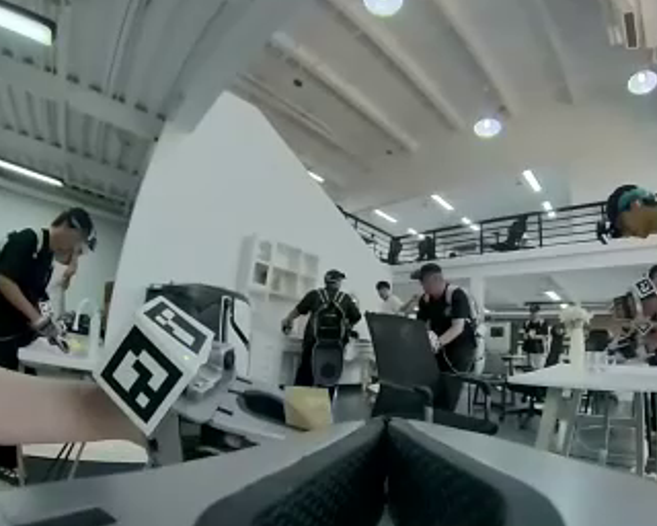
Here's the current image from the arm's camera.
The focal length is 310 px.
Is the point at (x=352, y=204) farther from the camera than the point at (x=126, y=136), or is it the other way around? Given the point at (x=352, y=204) and the point at (x=126, y=136), the farther one from the lens is the point at (x=352, y=204).
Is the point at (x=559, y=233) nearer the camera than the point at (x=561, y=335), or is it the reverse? Between the point at (x=559, y=233) and the point at (x=561, y=335), the lens is nearest to the point at (x=561, y=335).
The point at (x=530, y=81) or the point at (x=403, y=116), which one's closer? Of the two, the point at (x=403, y=116) and the point at (x=530, y=81), the one nearest the camera is the point at (x=530, y=81).
